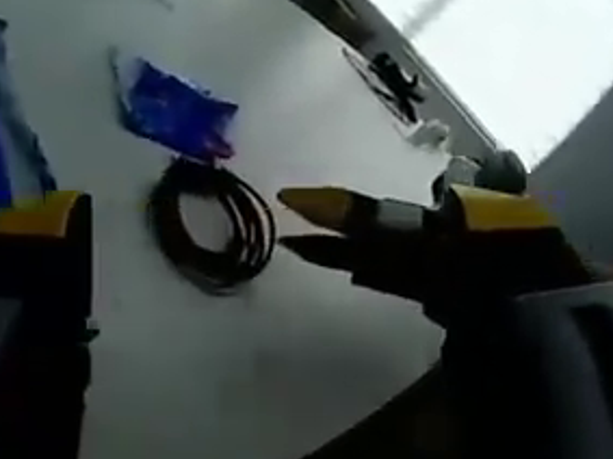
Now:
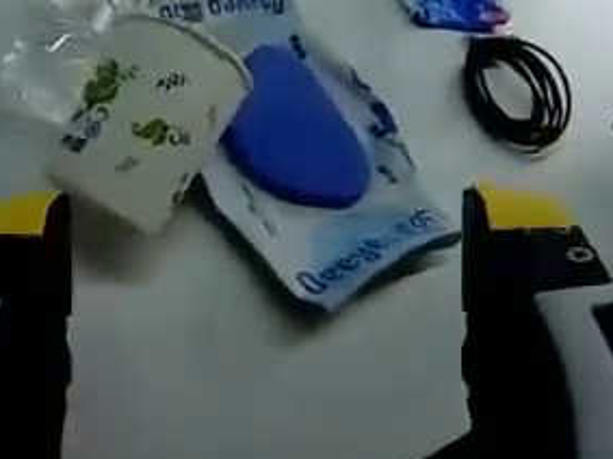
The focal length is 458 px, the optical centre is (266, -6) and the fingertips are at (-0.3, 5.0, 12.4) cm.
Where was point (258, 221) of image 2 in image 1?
out of view
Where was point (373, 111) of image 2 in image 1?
[41, 184]
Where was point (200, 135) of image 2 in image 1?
out of view
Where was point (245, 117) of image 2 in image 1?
out of view
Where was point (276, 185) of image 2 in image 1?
out of view
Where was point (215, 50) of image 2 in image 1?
out of view
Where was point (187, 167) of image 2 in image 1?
out of view
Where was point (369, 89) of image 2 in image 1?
[45, 163]
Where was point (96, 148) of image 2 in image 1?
out of view
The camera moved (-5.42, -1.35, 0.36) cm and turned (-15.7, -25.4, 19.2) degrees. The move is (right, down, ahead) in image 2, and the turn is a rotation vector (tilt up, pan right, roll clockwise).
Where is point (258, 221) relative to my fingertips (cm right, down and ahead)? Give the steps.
In image 1: out of view, so can't triangulate
Estimated depth ≈ 19.3 cm
Right of the camera ≈ -0.4 cm
Down from the camera ≈ 10.5 cm
From the fingertips = (right, down, depth) - fingertips = (-0.4, 10.5, 19.3) - (-0.3, 5.0, 12.4) = (-0.1, 5.5, 6.9) cm
Between the fingers? no
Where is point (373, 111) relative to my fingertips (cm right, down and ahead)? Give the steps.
In image 1: (41, 184)
Lens distortion: too large to triangulate
Estimated depth ≈ 27.6 cm
Right of the camera ≈ 6.7 cm
Down from the camera ≈ 7.4 cm
From the fingertips = (right, down, depth) - fingertips = (6.7, 7.4, 27.6) - (-0.3, 5.0, 12.4) = (7.0, 2.4, 15.2) cm
Between the fingers? no
